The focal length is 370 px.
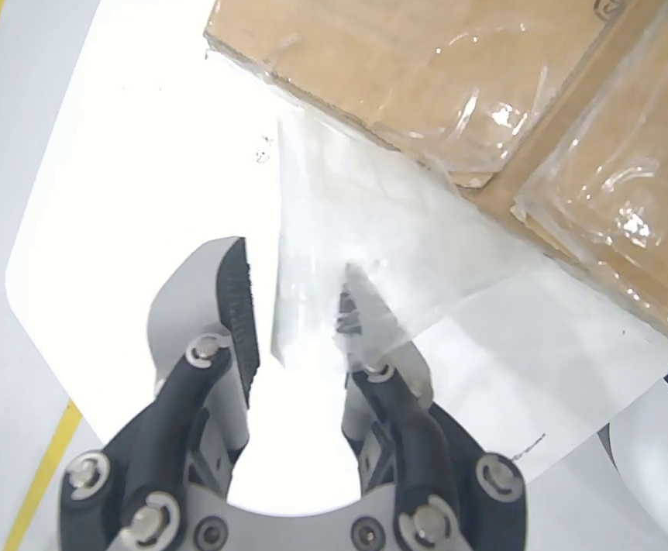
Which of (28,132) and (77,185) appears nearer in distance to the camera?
(77,185)

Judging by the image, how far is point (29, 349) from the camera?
58.72 inches

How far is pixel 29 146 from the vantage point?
1377 millimetres

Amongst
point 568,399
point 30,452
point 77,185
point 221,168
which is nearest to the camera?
point 568,399

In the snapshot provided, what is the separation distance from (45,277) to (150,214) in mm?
213

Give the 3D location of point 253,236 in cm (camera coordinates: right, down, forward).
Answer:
(-7.1, -3.4, 32.4)

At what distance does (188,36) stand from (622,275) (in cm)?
38.5

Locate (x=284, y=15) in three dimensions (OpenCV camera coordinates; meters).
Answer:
(-0.016, -0.086, 0.118)

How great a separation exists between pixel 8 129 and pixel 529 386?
2.074 meters

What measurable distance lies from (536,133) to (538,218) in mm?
20

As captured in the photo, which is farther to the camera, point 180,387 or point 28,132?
point 28,132

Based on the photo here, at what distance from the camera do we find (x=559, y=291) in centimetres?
24.5

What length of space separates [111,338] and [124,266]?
8.9 centimetres

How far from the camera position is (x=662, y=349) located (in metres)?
0.227

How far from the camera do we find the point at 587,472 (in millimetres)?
771

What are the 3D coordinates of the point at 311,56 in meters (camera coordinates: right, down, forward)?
(-0.007, -0.070, 0.116)

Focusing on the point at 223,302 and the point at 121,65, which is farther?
the point at 121,65

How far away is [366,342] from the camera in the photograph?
0.102 metres

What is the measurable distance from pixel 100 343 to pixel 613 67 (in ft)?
1.611

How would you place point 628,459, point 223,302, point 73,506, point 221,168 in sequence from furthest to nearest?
point 628,459 > point 221,168 > point 223,302 > point 73,506

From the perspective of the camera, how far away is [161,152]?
13.87 inches

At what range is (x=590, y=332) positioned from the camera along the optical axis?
0.789ft

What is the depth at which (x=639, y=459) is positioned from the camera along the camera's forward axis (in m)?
0.495
